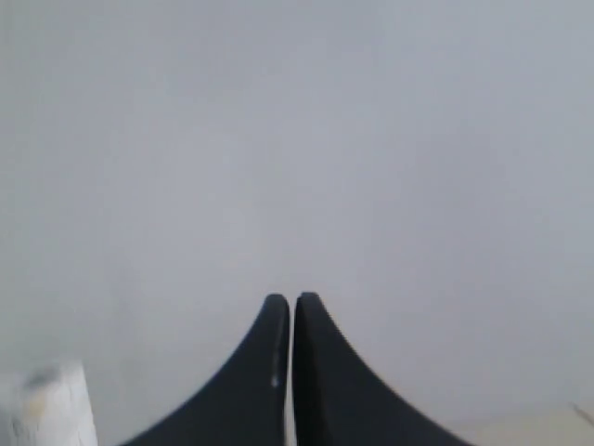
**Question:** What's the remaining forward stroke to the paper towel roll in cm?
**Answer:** 18.1 cm

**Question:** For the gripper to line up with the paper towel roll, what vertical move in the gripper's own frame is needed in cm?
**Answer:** 20.0 cm down

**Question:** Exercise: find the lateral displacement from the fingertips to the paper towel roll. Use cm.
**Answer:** 19.0 cm to the left

